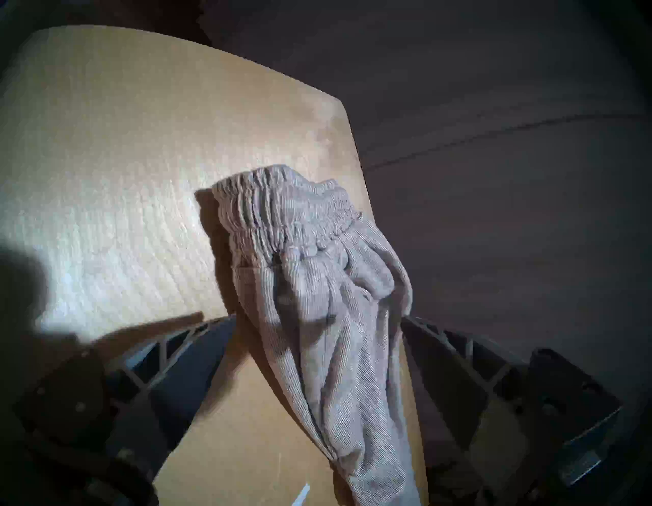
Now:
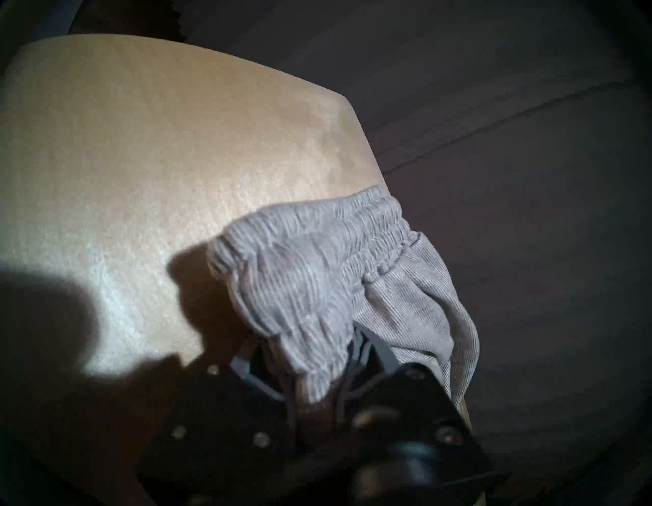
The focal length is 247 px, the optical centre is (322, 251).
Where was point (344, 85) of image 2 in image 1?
[345, 84]
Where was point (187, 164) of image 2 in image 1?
[238, 136]
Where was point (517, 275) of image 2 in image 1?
[475, 277]
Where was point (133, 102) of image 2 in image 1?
[211, 92]
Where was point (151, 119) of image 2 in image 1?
[221, 105]
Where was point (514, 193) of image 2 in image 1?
[481, 203]
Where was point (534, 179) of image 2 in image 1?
[501, 193]
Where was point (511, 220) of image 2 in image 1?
[475, 227]
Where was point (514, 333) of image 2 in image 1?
[467, 329]
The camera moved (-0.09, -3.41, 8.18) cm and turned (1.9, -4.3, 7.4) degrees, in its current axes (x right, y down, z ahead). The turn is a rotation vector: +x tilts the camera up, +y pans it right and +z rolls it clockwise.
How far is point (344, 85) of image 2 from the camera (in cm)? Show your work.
In image 1: (345, 84)
Lens distortion: too large to triangulate
Depth ≈ 75.3 cm
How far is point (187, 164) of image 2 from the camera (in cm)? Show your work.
In image 1: (238, 136)
Lens distortion: small
Without the rotation = (238, 136) rotated by (-1.9, 4.3, -7.4) degrees = (246, 159)
Disparity in x = 246 - 187 = 59 px
Pixels from centre = 246 - 322 = -76 px
Depth = (focal length · move right - pixels from centre · move ahead) / disparity = (247 · (-0.09) - (-76) · 8.18) / 59 = (-22.23 - (-621.68)) / 59 = 599.45 / 59 = 10.2 cm
